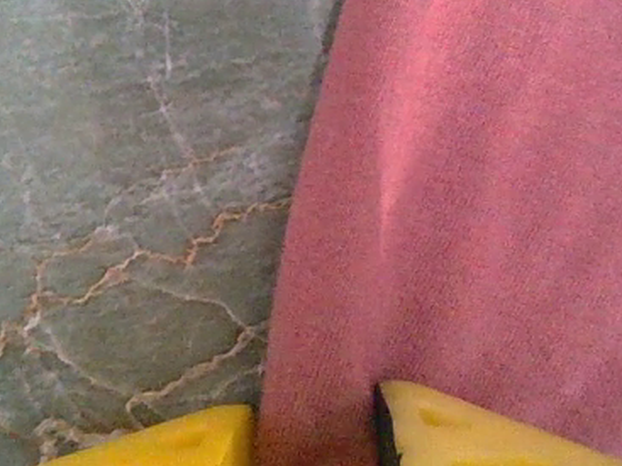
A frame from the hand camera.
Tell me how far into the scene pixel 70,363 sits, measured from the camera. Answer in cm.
8.9cm.
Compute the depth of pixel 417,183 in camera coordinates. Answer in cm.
9.0cm.
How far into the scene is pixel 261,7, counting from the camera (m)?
0.080m.
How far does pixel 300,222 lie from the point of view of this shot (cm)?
8.7cm.
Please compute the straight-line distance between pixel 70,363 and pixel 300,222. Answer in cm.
3.5cm.
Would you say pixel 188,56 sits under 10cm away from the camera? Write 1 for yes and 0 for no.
1
